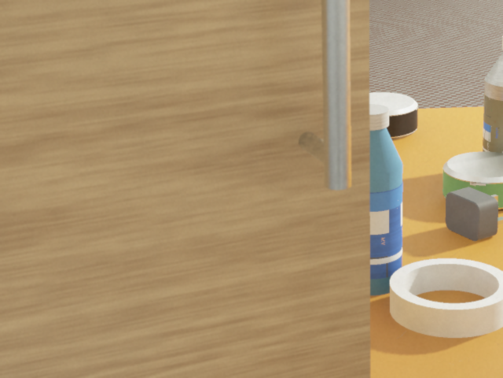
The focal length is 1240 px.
Input: does the charger at (472,213) sit further than 51 centimetres away from the lens
(a) Yes (b) No
Output: a
Input: Distance of the charger at (472,213) relative to the spot at pixel (353,253)?
(a) 29 centimetres (b) 14 centimetres (c) 122 centimetres (d) 60 centimetres
Output: d
Input: Would the spot at pixel (401,184) be more than 140 centimetres from the camera in this shot?
(a) No (b) Yes
Output: a
Input: Tell me which of the spot at pixel (486,304) and the spot at pixel (353,253) is more distant from the lens.
(a) the spot at pixel (486,304) (b) the spot at pixel (353,253)
Output: a
Input: From where this photo was taken, how far away is the spot at pixel (326,127)?
(a) 48 centimetres (b) 23 centimetres
Output: a
